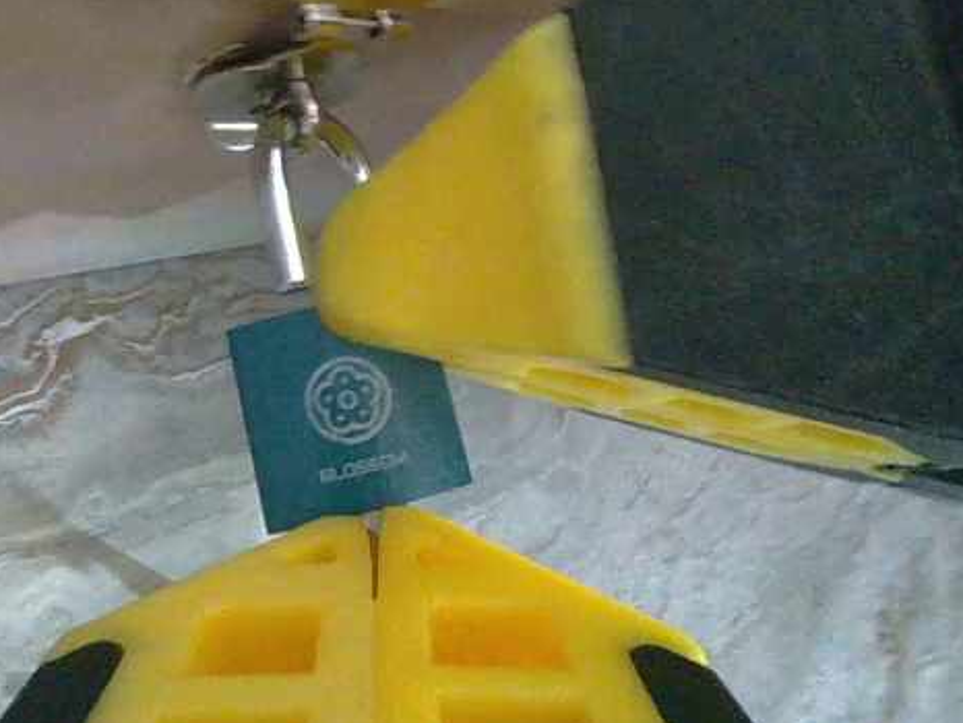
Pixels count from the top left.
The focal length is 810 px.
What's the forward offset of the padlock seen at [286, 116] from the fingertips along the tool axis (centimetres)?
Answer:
About 2.0 centimetres along the axis.
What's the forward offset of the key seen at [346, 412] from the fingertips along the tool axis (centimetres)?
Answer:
About 0.7 centimetres along the axis.
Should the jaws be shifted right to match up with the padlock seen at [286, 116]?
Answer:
No
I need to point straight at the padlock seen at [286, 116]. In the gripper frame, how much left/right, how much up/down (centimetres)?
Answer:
Shift 1.0 centimetres to the left and 4.7 centimetres up.
